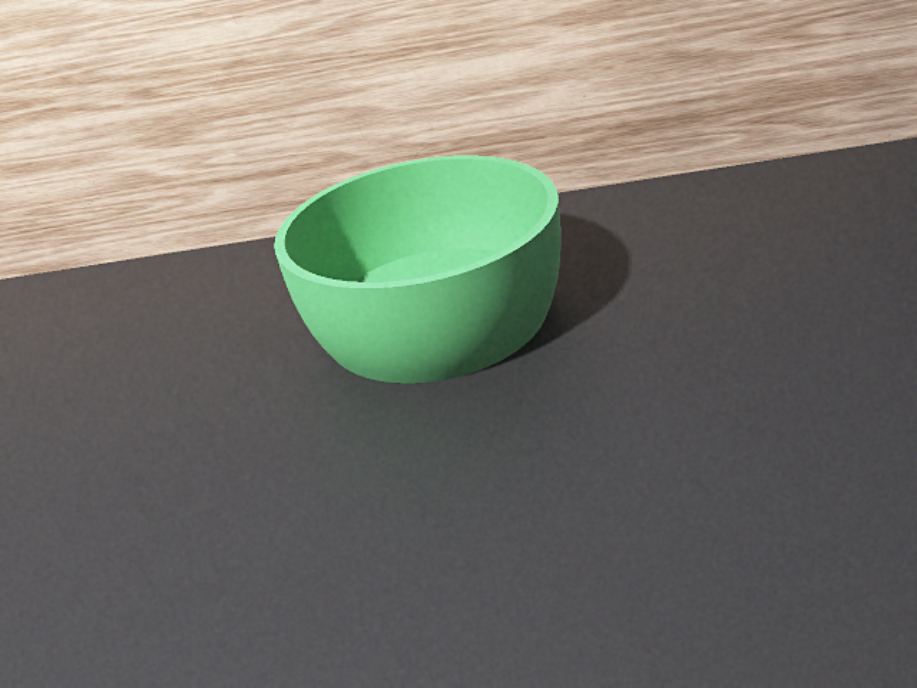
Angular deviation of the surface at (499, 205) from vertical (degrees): 6
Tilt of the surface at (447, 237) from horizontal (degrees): 73
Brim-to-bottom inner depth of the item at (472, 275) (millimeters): 40
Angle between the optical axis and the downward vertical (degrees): 56
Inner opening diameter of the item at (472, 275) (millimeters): 101
